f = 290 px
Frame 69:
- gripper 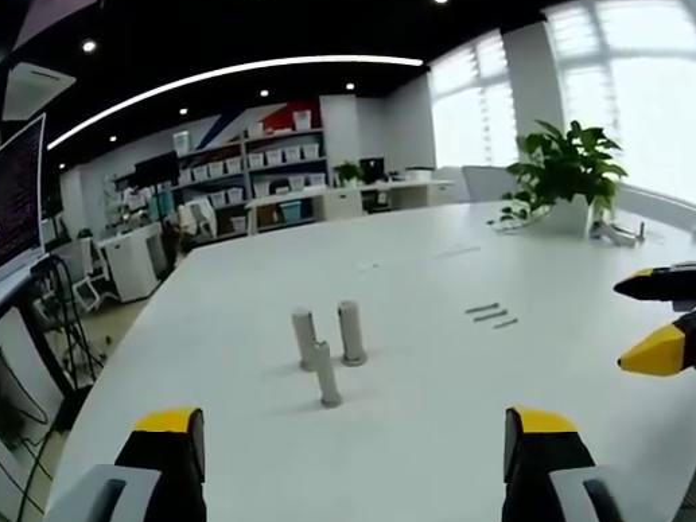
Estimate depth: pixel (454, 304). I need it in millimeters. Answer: 373 mm
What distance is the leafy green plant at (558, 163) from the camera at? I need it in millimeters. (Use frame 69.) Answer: 638 mm
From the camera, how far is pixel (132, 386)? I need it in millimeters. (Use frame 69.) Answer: 247 mm
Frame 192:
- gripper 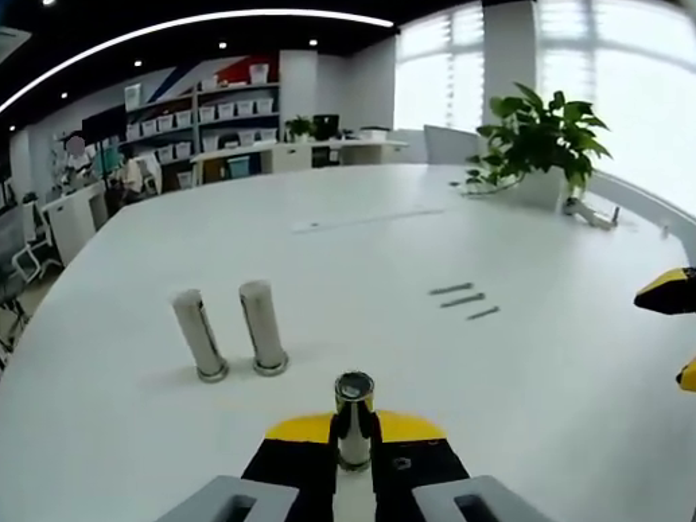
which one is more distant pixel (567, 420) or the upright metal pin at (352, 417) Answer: pixel (567, 420)
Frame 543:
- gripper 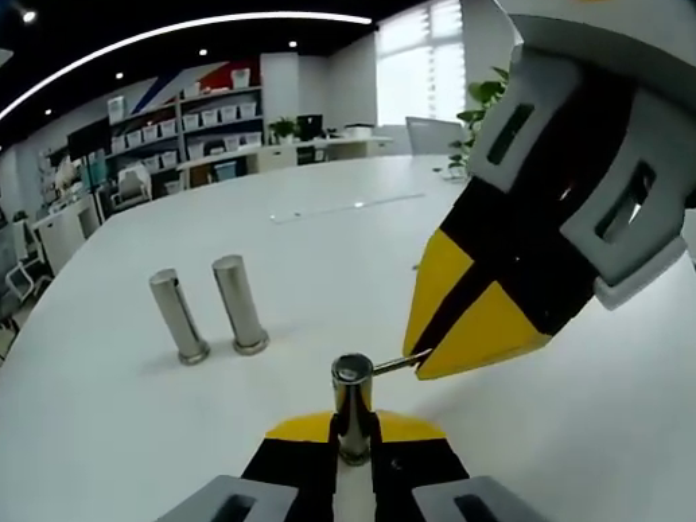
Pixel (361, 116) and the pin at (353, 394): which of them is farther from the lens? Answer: pixel (361, 116)
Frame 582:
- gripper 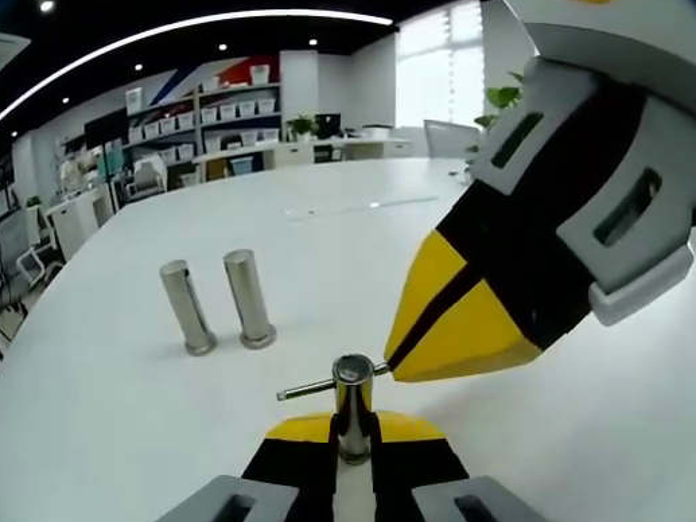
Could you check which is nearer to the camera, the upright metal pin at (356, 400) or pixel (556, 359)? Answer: the upright metal pin at (356, 400)
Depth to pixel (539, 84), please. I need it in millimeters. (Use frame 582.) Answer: 70 mm
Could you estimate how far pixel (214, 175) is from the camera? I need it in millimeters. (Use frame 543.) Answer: 4255 mm
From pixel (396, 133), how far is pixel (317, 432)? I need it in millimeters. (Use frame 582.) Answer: 4525 mm
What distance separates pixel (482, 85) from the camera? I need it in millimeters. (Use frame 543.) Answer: 651 mm
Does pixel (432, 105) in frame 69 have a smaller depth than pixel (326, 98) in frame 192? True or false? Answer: true
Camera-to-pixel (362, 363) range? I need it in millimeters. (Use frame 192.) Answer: 193 mm
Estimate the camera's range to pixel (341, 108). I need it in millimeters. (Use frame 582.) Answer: 5093 mm
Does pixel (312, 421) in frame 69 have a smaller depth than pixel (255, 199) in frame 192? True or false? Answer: true
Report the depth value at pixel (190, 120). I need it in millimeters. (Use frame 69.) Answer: 4602 mm
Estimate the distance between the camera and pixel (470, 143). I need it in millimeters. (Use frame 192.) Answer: 1386 mm
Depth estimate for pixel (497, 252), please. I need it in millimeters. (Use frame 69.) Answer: 569 mm
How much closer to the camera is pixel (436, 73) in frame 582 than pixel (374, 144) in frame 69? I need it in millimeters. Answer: 2485 mm
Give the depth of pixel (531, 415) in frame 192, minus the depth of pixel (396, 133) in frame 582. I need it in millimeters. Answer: -3916 mm
